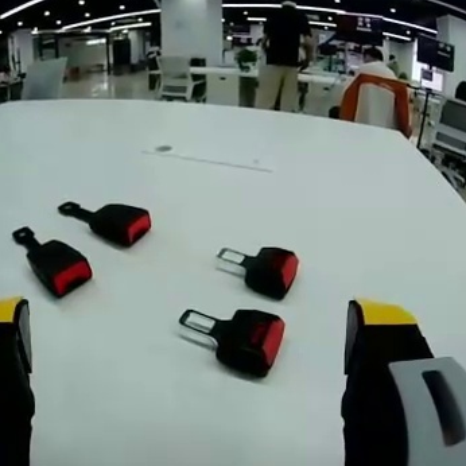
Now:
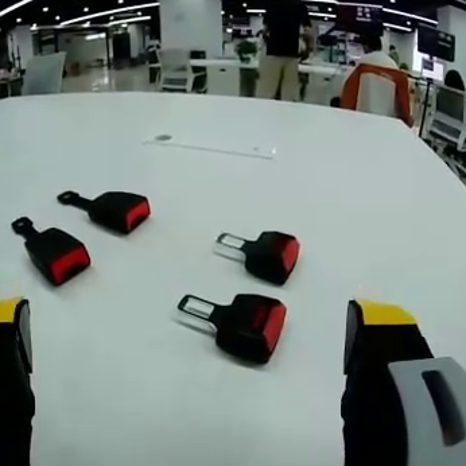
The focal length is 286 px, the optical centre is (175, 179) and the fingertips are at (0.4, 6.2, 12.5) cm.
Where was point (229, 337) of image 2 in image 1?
[229, 351]
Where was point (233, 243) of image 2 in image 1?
[233, 258]
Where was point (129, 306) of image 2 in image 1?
[131, 319]
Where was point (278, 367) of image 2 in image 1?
[276, 380]
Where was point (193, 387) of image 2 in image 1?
[193, 399]
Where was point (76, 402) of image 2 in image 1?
[76, 410]
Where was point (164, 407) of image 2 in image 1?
[165, 418]
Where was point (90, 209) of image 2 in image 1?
[92, 221]
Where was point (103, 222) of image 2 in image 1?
[104, 235]
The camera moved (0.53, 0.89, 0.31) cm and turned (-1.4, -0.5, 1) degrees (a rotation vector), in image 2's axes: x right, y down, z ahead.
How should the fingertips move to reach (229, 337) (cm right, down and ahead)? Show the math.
Same point in image 1: (229, 351)
Lens distortion: too large to triangulate
Depth by eye: about 18.9 cm
Right of the camera: about 4.0 cm
Down from the camera: about 11.9 cm
Offset = (right, down, depth) - fingertips = (4.0, 11.9, 18.9) - (0.4, 6.2, 12.5) = (3.6, 5.7, 6.4) cm
Would closing now pinch that exact spot? no
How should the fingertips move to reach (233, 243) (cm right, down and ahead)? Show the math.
Same point in image 1: (233, 258)
Lens distortion: small
Corrected for the turn = (233, 258) rotated by (1.4, 0.5, -1) degrees = (237, 250)
Disparity in y = 250 - 243 = 7 px, too small to triangulate
Depth by eye: about 30.6 cm
Right of the camera: about 6.4 cm
Down from the camera: about 7.0 cm
Offset = (right, down, depth) - fingertips = (6.4, 7.0, 30.6) - (0.4, 6.2, 12.5) = (6.0, 0.8, 18.1) cm
Would closing now pinch that exact spot? no
